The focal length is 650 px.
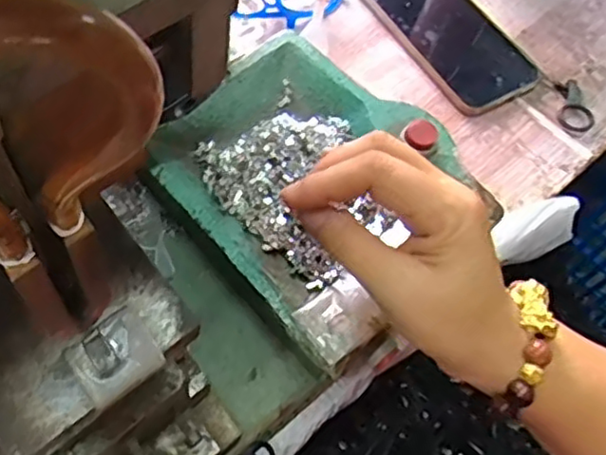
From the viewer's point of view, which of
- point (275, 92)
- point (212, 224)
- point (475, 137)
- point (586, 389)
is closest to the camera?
point (586, 389)

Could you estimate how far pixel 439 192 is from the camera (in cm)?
30.4

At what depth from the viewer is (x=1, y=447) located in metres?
0.214

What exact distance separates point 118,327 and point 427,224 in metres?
0.148

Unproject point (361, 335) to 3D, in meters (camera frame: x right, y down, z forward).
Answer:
(0.028, 0.055, 0.358)

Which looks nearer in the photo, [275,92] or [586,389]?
[586,389]

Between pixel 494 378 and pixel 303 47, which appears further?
pixel 303 47

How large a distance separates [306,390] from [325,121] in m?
0.170

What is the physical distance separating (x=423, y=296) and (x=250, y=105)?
187 mm

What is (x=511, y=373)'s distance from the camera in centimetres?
32.9

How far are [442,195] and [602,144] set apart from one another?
279mm

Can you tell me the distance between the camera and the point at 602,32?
579 mm

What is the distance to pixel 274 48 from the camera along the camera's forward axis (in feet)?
1.442

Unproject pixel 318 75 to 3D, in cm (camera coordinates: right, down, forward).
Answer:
(1.0, -10.4, 43.9)

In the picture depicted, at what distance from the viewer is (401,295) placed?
309mm

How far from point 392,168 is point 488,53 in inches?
11.62

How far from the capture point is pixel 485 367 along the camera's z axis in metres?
0.327

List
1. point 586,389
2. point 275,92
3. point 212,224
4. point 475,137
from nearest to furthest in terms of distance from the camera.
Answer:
1. point 586,389
2. point 212,224
3. point 275,92
4. point 475,137

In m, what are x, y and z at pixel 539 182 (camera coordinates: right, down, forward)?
(0.168, -0.035, 0.502)

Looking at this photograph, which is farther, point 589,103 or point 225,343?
point 589,103

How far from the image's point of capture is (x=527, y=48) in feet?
1.835

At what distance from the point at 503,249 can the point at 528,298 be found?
0.454 ft

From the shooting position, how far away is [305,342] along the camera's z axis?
1.169ft
